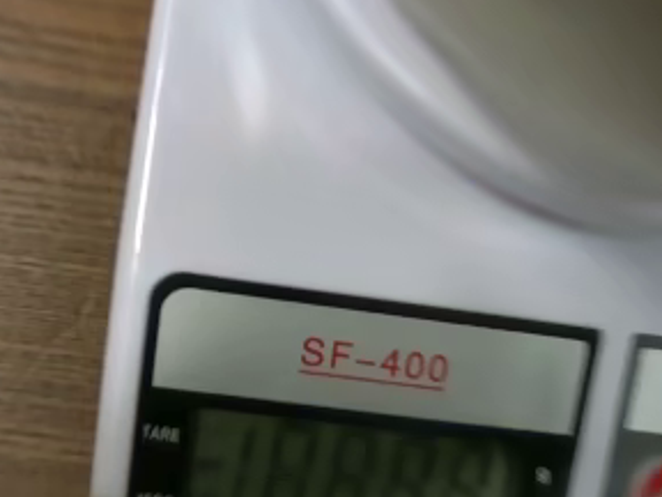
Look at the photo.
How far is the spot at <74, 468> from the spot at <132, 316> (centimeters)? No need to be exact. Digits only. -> 4
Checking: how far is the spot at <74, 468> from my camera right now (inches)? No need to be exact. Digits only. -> 5
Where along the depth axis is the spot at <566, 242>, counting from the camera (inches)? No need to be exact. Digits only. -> 4
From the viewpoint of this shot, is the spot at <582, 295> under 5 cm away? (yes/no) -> no
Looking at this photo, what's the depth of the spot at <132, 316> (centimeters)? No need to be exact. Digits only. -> 11
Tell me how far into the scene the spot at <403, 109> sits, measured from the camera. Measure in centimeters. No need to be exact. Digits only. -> 11
